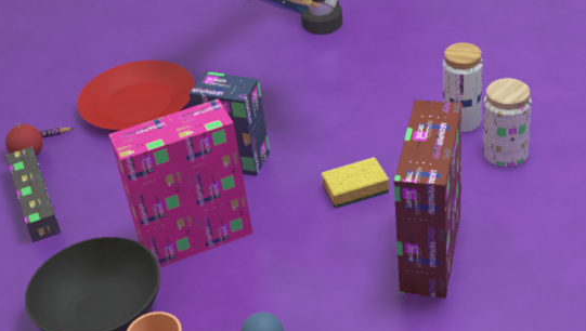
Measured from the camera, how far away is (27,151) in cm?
157.3

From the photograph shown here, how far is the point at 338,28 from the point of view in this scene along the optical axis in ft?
6.00

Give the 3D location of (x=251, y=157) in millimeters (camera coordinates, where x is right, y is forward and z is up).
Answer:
(-64, 1504, 13)

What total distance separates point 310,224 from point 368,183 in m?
0.11

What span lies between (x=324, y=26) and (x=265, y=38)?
0.12 meters

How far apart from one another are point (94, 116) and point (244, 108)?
0.35 meters

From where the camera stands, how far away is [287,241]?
141.0 cm

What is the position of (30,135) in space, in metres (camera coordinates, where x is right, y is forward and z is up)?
(-0.428, 1.593, 0.049)

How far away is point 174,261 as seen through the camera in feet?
4.59

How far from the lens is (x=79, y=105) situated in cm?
169.0

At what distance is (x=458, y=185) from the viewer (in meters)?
1.34

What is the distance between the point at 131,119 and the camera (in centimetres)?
167.3

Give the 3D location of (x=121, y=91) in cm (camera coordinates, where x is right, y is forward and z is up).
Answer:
(-30.7, 174.2, 13.3)

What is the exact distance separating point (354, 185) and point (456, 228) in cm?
17.1

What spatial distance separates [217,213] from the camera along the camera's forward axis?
1379 mm

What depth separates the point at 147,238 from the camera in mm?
1355
